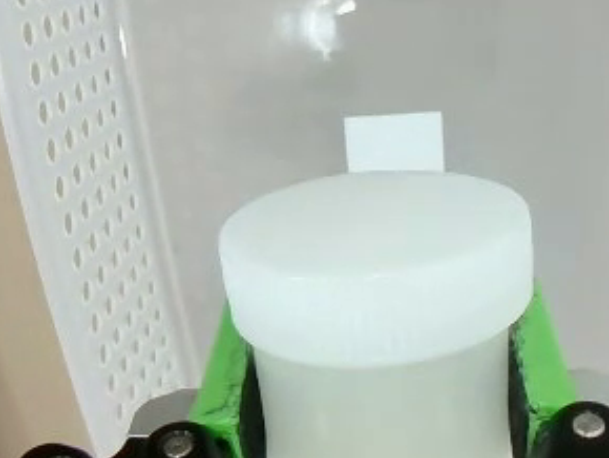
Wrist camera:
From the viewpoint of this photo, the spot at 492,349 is 0.124 meters away.
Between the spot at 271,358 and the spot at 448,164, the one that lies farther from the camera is the spot at 448,164.
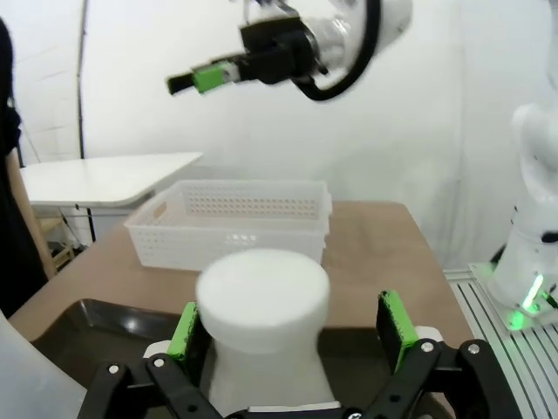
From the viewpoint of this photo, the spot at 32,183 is 1.046 meters away.
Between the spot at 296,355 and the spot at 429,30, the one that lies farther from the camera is the spot at 429,30.
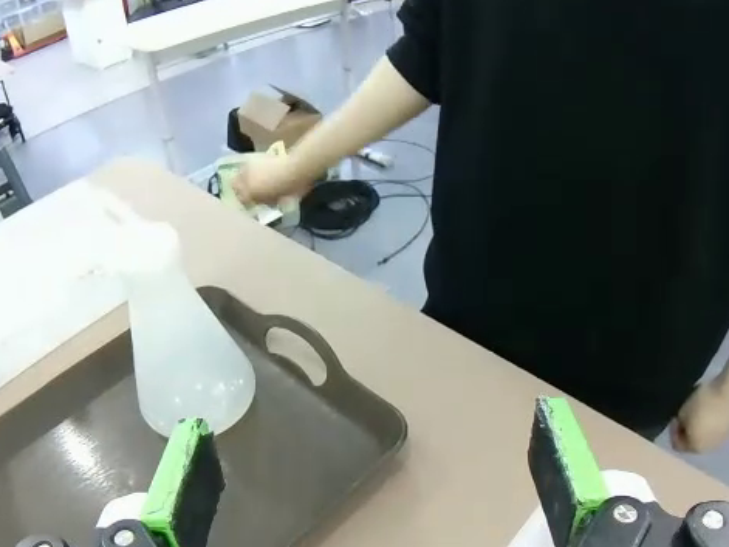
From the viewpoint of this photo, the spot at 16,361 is 0.504 meters away.
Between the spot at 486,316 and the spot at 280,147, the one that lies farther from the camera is the spot at 280,147.
